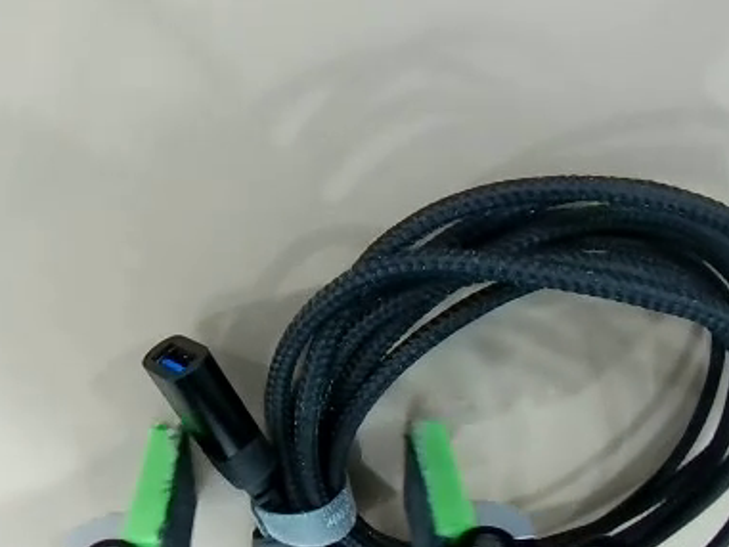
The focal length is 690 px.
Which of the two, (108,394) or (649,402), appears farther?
(649,402)

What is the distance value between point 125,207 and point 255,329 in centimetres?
3.7

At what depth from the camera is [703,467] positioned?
164mm

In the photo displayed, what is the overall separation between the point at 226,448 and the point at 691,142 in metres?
0.119

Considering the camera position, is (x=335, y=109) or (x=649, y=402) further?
(x=649, y=402)

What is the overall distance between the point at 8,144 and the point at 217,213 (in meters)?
0.043

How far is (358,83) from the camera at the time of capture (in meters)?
0.126

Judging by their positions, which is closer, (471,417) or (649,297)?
(649,297)

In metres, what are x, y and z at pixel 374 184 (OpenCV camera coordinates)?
(0.002, -0.017, 0.134)

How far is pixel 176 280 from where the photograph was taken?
0.440ft

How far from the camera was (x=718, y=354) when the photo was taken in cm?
16.3

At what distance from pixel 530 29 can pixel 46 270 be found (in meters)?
0.107

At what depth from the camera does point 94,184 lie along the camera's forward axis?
0.124m

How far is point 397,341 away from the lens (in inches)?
5.08

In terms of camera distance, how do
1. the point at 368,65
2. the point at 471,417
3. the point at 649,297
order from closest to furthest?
1. the point at 649,297
2. the point at 368,65
3. the point at 471,417

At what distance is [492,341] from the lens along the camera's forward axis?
15.2 cm

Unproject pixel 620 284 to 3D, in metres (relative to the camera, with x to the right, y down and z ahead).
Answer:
(0.040, 0.002, 0.104)

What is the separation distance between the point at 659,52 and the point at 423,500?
10.3 centimetres

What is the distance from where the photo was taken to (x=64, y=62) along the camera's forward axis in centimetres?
11.4

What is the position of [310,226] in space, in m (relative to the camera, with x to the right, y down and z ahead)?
(-0.010, -0.009, 0.135)

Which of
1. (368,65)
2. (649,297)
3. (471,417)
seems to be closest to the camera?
(649,297)

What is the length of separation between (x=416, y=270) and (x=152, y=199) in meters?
0.053

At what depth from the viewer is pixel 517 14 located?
0.126m
